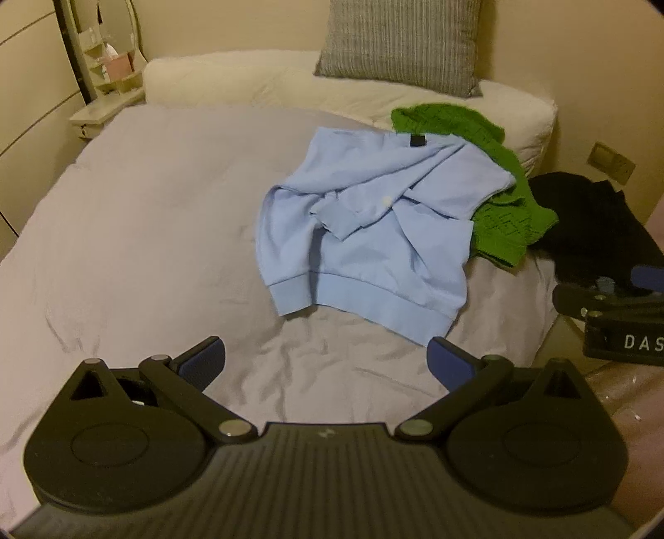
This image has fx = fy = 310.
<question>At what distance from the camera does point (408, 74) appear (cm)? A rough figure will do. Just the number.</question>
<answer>58</answer>
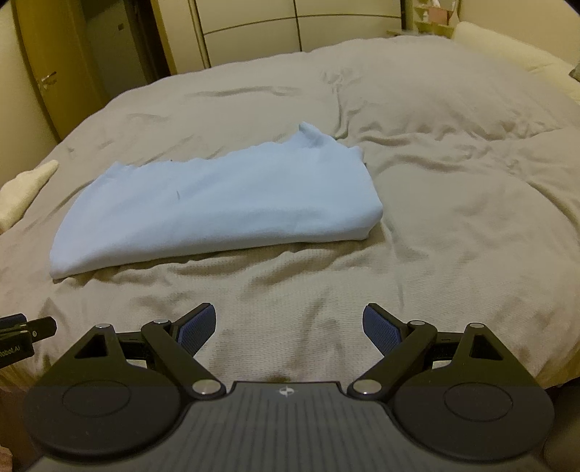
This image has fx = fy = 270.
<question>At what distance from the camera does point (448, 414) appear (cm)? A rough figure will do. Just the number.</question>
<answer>4</answer>
